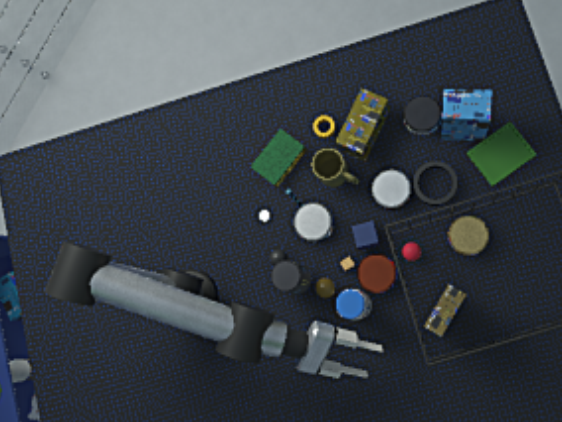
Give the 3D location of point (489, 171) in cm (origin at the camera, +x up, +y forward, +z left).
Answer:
(8.7, 144.1, -46.2)

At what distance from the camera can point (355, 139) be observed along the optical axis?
56.75 inches

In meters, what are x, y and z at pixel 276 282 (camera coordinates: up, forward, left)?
(-0.146, 1.388, 0.007)

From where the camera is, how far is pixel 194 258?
1563 mm

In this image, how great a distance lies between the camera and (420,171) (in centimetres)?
145.4

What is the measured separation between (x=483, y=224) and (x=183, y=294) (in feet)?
2.09

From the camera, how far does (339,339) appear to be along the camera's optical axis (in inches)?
50.52

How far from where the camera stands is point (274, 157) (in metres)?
1.53

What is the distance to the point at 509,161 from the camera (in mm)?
1435

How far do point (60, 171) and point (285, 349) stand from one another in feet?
2.47

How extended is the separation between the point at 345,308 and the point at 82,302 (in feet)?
1.61

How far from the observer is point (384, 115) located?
1489 millimetres

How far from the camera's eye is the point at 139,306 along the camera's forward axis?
1.24 metres

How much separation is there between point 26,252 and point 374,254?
2.712ft

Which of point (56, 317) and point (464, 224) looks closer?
point (464, 224)
